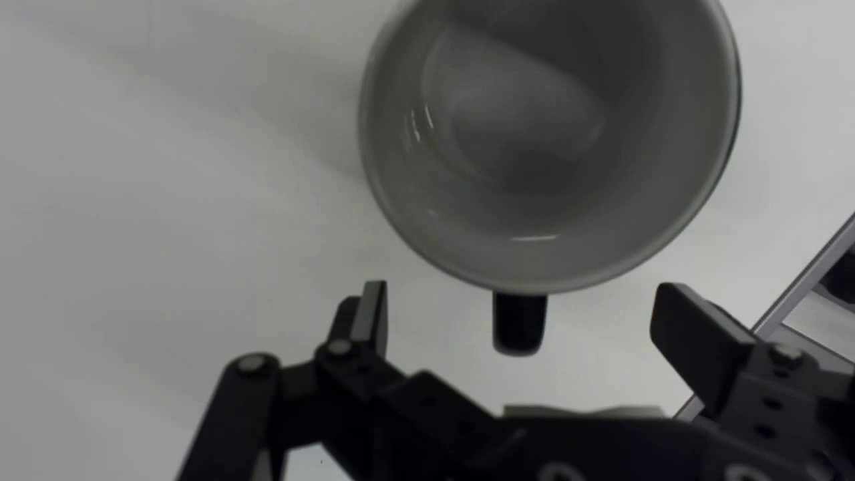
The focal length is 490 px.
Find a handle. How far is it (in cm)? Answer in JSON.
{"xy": [520, 327], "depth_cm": 16.8}
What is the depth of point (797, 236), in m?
0.217
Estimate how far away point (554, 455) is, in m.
0.075
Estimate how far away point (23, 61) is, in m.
0.219
